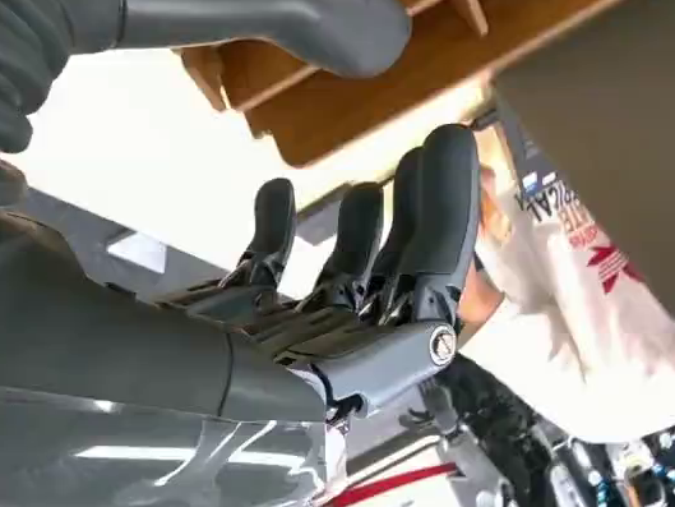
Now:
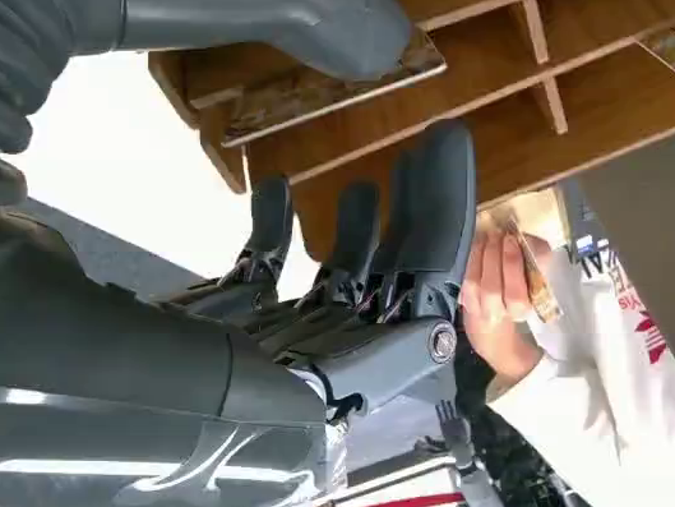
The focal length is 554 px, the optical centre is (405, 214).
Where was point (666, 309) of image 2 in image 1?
[598, 203]
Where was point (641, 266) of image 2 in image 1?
[573, 172]
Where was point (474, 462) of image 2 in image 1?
[458, 426]
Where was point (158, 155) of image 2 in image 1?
[122, 122]
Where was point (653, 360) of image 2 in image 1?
[607, 291]
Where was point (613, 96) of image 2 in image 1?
out of view
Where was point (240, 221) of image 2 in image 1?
[205, 186]
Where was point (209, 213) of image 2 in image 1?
[175, 180]
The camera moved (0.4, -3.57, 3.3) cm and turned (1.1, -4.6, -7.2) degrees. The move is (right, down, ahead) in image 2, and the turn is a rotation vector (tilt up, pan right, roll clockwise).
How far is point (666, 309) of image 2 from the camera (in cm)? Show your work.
In image 1: (598, 203)
Lens distortion: small
Without the rotation = (598, 203) rotated by (-1.1, 4.6, 7.2) degrees = (649, 241)
Disparity in y = 241 - 309 = -68 px
Pixels from centre = 241 - 214 = 27 px
Depth = (focal length × move down - pixels from centre × move ahead) / disparity = (554 × (-3.57) - 27 × 3.3) / (-68) = (-1977.78 - 89.1) / (-68) = -2066.88 / (-68) = 30.4 cm
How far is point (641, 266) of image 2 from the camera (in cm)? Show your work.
In image 1: (573, 172)
Lens distortion: small
Without the rotation = (573, 172) rotated by (-1.1, 4.6, 7.2) degrees = (626, 206)
Disparity in y = 206 - 266 = -60 px
Pixels from centre = 206 - 214 = -8 px
Depth = (focal length × move down - pixels from centre × move ahead) / disparity = (554 × (-3.57) - (-8) × 3.3) / (-60) = (-1977.78 - (-26.4)) / (-60) = -1951.38 / (-60) = 32.5 cm
